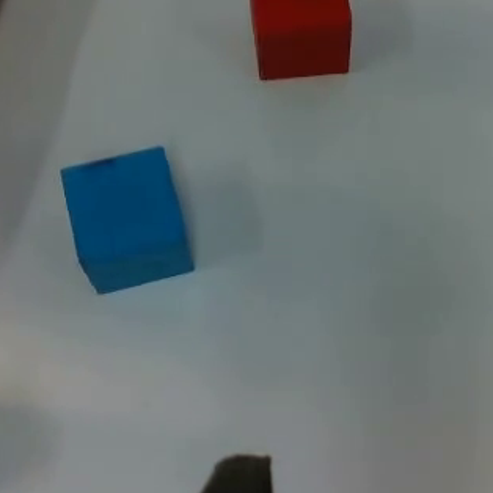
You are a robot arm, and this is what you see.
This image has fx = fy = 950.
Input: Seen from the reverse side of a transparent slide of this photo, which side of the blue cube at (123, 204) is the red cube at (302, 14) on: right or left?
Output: Left.
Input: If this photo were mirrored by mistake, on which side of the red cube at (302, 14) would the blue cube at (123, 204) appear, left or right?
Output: Right.
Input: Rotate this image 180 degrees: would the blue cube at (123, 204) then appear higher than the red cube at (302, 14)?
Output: Yes.
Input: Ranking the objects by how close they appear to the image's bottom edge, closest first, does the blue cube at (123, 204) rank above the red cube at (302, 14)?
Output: Yes.
